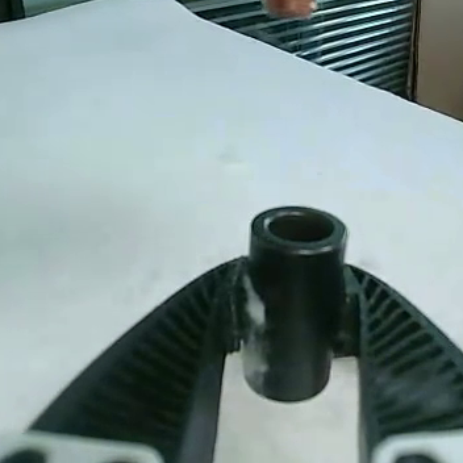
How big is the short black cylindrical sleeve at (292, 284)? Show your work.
Real size ~ 4.3 cm
Edges: (285, 402), (297, 206)
Size in pixels = sqrt((297 - 285)**2 + (402 - 206)**2) = 196 px
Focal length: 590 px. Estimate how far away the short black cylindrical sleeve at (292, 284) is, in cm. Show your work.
Distance from the camera = focal length * real size / size in pixels = 590 * 4.3 / 196 = 12.9 cm
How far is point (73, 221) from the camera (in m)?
0.347
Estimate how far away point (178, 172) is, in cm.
40.4
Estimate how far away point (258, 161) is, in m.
0.426
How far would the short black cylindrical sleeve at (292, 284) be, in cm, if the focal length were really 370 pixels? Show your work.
Distance from the camera = focal length * real size / size in pixels = 370 * 4.3 / 196 = 8.1 cm
